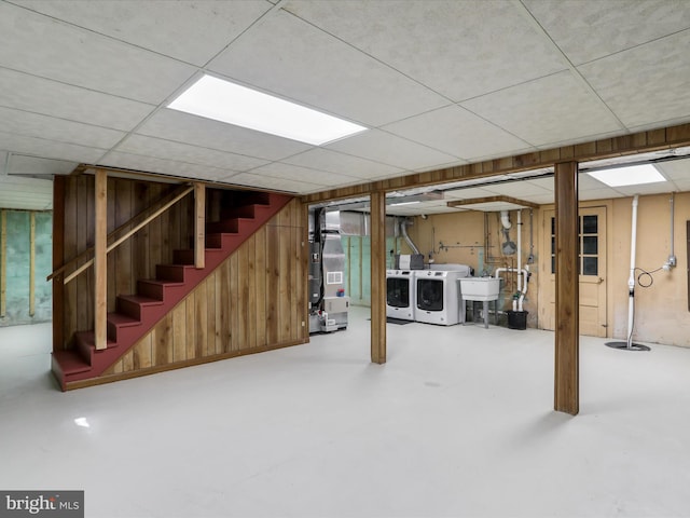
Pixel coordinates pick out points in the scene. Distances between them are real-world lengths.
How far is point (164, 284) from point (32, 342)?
292 centimetres

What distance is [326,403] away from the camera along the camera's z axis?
10.8 ft

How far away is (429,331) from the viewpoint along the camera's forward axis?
6.36 metres

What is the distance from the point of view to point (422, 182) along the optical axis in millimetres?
4000

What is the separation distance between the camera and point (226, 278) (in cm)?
485

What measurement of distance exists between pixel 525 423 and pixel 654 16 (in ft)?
8.50

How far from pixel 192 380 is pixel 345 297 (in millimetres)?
3042

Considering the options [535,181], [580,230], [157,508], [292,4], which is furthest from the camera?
[580,230]

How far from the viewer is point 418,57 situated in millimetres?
1656

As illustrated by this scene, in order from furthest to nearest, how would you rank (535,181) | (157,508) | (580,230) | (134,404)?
(580,230) → (535,181) → (134,404) → (157,508)

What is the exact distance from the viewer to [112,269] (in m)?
4.61

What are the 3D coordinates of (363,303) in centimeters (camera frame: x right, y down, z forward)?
(48, 113, 978)

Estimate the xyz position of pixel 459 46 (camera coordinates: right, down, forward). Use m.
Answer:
(0.47, -0.86, 1.58)

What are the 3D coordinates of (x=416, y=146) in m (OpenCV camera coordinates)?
(0.55, -0.87, 2.98)

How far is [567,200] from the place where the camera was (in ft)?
10.1

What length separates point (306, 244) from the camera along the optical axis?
5637 millimetres

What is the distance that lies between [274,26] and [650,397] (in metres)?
4.12

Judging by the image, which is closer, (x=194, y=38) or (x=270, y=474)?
(x=194, y=38)

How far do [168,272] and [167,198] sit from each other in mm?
945

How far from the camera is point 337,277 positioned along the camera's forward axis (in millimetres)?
6391

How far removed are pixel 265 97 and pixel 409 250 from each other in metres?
6.84

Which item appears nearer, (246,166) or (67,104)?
(67,104)
